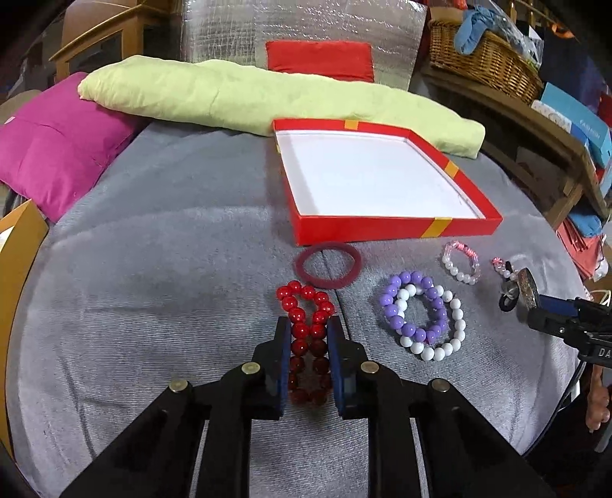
- For this image, determine the depth of pixel (331, 185). In metres, please.
- The depth is 0.248 m.
- how far away is pixel (331, 429) from the camera in this shot
In metres, please.
- Around 0.106 m.
- Say the depth of pixel (290, 316). In metres, please.
- 0.128 m from the camera.
- Pixel (376, 100) vs pixel (433, 294), which is nearer the lens?
- Pixel (433, 294) is closer to the camera.
- Tell me the distance between the camera and pixel (381, 300). In metres, please.
- About 0.154 m from the camera.
- Camera-to-pixel (272, 92) range? In metres, please.
- Somewhere near 0.310 m.
- How far is pixel (290, 316) away from pixel (331, 185)? In metres, please.
- roughly 0.170 m
